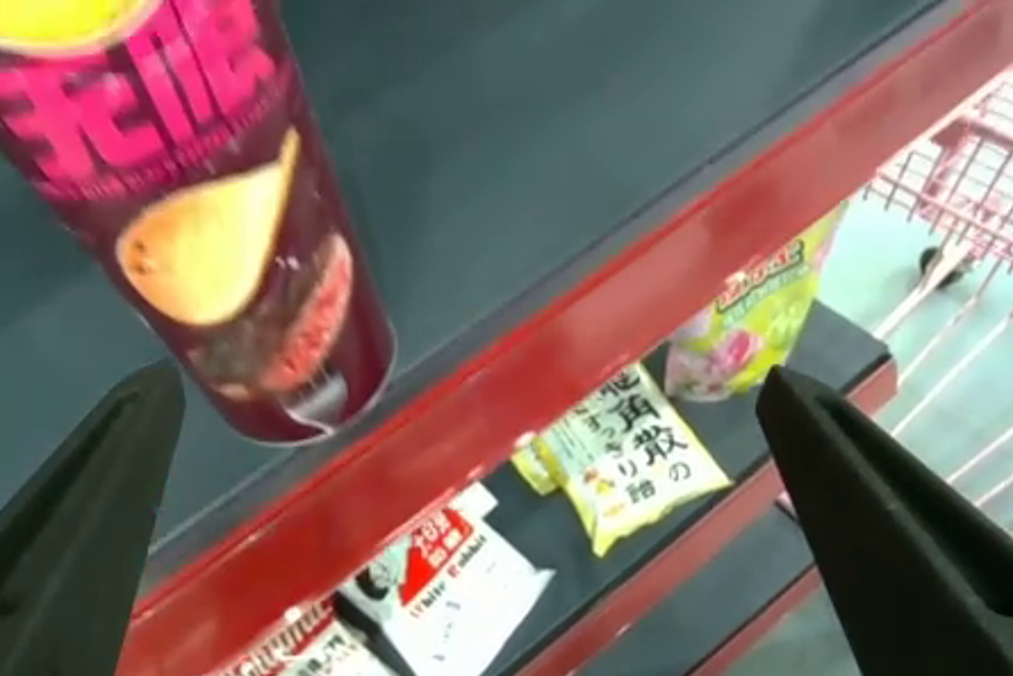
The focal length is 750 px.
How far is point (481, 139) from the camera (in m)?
0.294
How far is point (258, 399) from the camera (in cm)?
21.3
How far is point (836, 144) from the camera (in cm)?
28.2
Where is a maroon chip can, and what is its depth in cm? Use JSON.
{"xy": [135, 94], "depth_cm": 13.5}
